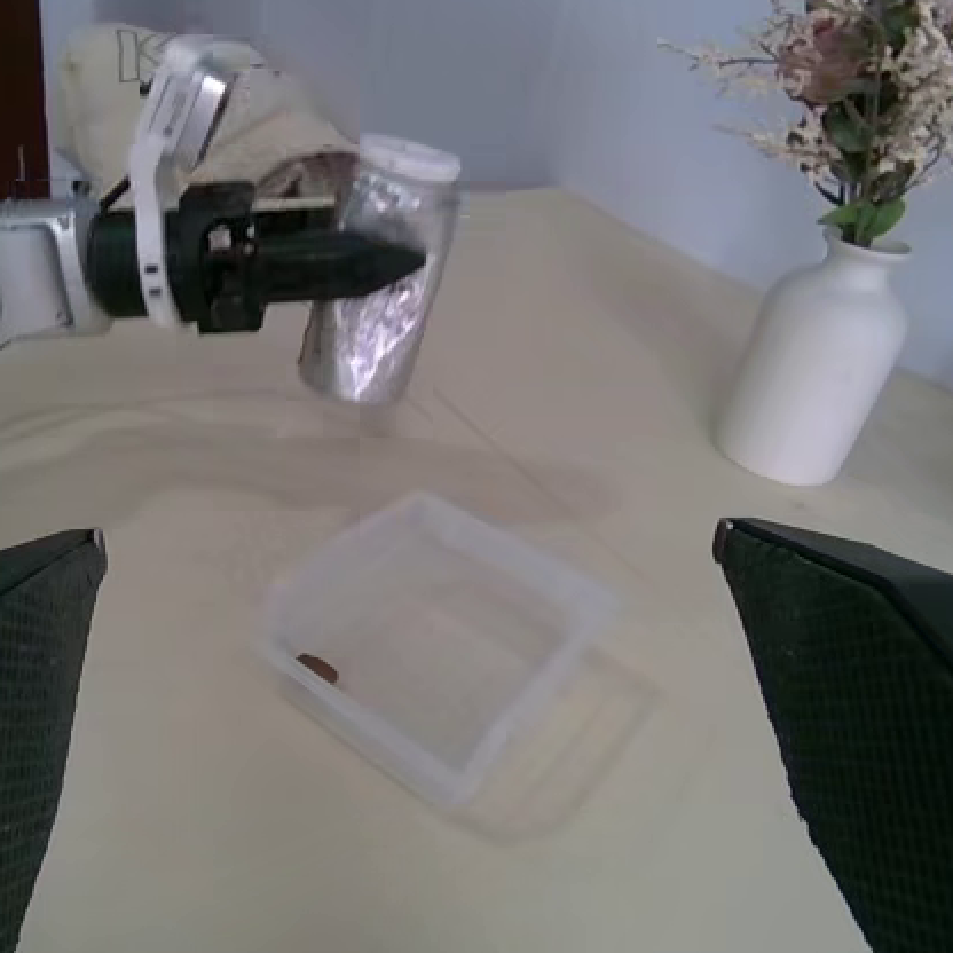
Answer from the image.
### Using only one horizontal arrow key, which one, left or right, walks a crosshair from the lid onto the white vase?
right

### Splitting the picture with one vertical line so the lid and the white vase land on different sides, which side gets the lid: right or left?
left

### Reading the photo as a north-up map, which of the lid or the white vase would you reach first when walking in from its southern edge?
the white vase

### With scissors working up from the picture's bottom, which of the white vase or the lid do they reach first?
the white vase

